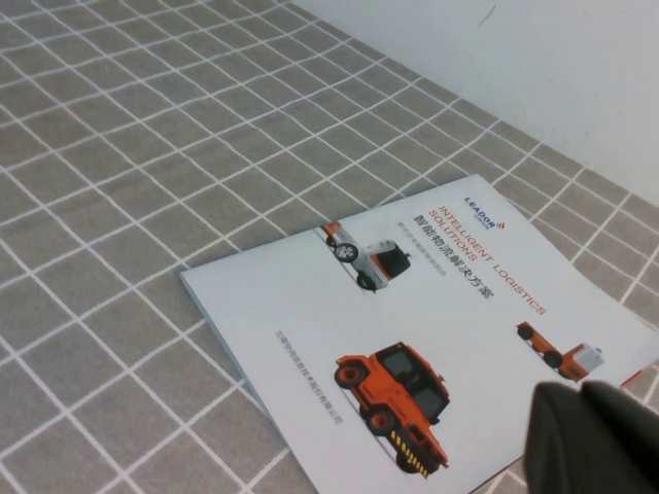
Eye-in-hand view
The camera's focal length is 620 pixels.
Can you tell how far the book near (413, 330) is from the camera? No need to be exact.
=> 42 cm
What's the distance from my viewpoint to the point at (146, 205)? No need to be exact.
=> 45 cm
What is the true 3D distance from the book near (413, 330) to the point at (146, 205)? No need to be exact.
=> 21 cm
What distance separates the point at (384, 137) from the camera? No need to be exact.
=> 59 cm
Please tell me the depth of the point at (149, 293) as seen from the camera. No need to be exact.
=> 39 cm
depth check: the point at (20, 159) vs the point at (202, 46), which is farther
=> the point at (202, 46)
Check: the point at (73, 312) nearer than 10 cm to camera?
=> no
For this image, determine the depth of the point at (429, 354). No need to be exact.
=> 41 cm
